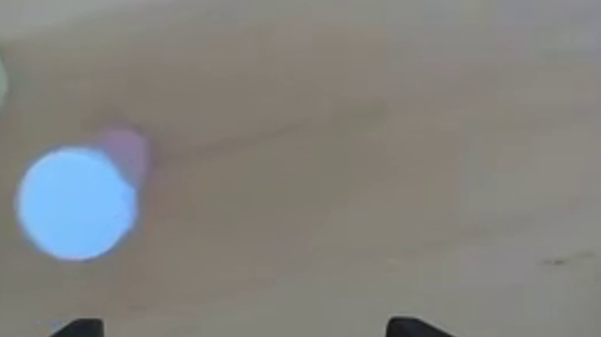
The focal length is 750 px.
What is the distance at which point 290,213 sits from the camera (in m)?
0.24

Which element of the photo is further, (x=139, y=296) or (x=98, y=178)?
(x=139, y=296)

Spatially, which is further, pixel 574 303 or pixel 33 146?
pixel 574 303

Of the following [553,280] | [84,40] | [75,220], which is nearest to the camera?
[75,220]

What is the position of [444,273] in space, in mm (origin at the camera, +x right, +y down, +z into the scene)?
(44, 34, 245)

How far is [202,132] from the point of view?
23.2 cm

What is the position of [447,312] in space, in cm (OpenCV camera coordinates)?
(4.6, 4.7, 24.8)

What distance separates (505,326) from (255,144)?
0.10 meters

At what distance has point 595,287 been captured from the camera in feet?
0.81

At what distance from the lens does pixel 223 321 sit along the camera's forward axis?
245 mm

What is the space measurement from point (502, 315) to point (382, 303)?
3.8cm

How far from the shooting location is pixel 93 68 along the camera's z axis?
22.6 cm

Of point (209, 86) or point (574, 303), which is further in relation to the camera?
point (574, 303)

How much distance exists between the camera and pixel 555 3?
0.755 ft

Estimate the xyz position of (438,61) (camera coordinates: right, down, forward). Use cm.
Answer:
(3.9, -3.1, 23.2)

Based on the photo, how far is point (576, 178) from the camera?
0.24m

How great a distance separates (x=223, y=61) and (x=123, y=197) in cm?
6.8

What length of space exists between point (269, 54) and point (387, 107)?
3.9cm

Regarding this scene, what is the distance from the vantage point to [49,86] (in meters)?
0.23

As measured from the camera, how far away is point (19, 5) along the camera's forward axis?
0.723 feet

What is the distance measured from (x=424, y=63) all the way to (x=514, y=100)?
1.13 inches

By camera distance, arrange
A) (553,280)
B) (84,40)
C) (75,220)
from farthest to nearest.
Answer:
(553,280) > (84,40) > (75,220)

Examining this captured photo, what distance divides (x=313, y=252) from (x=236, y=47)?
0.226 ft
